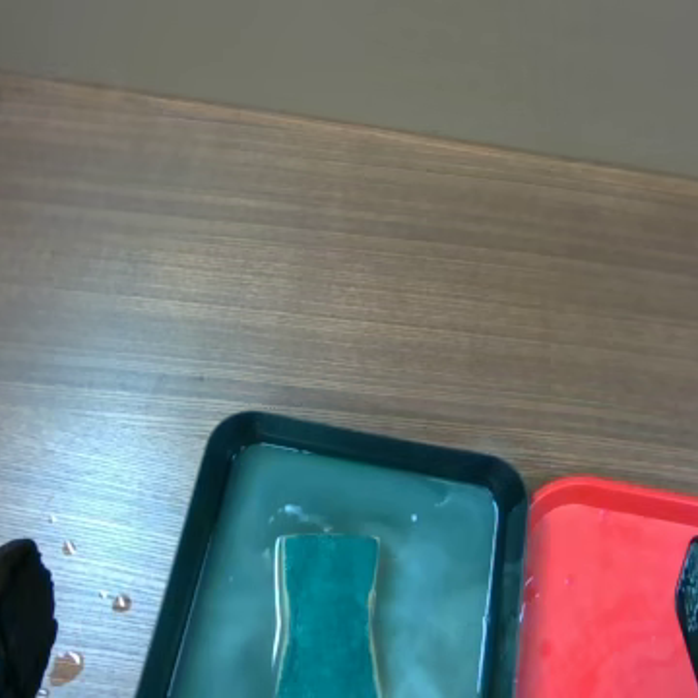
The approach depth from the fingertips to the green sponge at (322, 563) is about 19 centimeters.
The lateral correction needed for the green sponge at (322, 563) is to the left.
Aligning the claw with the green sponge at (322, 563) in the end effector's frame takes 2 centimeters left and 19 centimeters down.
